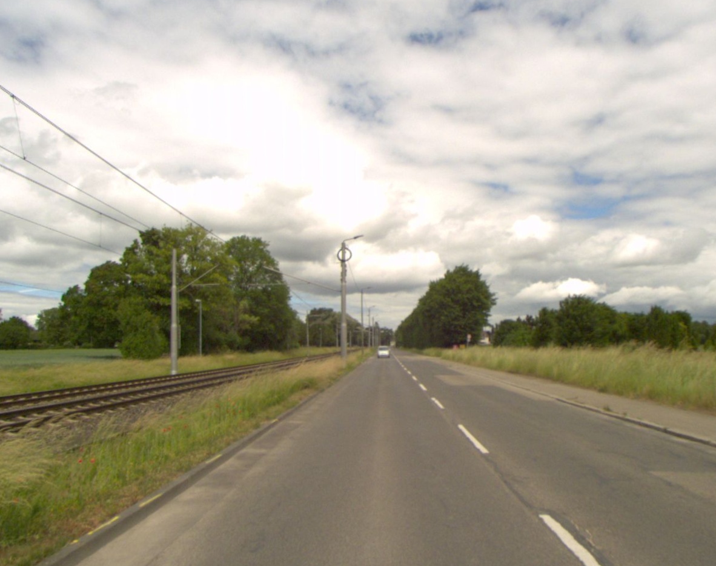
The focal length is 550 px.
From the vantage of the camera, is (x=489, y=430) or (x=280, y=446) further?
(x=489, y=430)

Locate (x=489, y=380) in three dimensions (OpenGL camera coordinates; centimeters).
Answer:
(621, -458, -2516)

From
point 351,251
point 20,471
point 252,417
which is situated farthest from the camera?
point 351,251

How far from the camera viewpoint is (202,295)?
6255 cm

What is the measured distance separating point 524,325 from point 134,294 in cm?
4821

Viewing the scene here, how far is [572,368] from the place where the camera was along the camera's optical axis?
23143mm

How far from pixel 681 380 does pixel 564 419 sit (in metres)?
3.88

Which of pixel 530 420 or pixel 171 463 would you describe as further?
pixel 530 420

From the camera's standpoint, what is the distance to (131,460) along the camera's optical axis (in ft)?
26.5

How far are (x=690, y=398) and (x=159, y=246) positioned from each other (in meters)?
61.8

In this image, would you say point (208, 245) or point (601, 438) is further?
point (208, 245)

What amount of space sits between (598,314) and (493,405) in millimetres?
24322

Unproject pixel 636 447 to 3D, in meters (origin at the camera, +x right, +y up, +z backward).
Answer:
(4.71, -2.75, -8.80)

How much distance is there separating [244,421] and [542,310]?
45.8m

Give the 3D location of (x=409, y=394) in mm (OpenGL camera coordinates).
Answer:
(1830, -3905, -18902)

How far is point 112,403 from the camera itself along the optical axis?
17.3 metres

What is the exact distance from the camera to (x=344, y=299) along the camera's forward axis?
123 ft

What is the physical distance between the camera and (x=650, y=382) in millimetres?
15977

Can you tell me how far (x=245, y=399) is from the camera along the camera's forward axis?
12.2 metres

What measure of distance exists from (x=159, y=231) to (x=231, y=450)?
6042 cm

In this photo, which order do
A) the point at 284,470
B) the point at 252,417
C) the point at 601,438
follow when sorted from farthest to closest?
1. the point at 252,417
2. the point at 601,438
3. the point at 284,470

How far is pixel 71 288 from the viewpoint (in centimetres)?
6025

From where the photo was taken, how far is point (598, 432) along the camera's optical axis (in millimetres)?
10477
